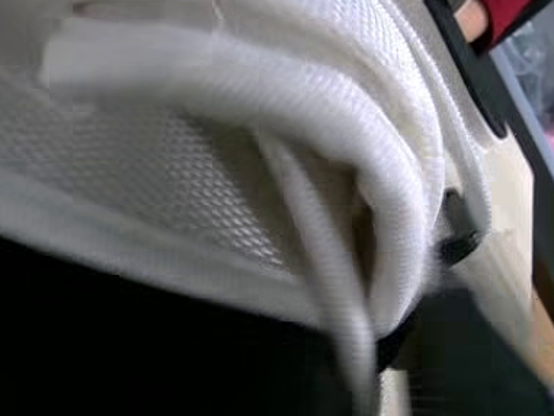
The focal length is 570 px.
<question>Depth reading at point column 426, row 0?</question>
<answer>39.5 centimeters.</answer>
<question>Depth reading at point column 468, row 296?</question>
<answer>6.7 centimeters.</answer>
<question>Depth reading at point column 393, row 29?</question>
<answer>6.3 centimeters.</answer>
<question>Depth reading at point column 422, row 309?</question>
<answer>6.6 centimeters.</answer>
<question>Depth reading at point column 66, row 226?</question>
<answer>6.4 centimeters.</answer>
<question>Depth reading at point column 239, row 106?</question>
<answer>5.7 centimeters.</answer>
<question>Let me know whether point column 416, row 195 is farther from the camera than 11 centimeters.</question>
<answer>No.</answer>
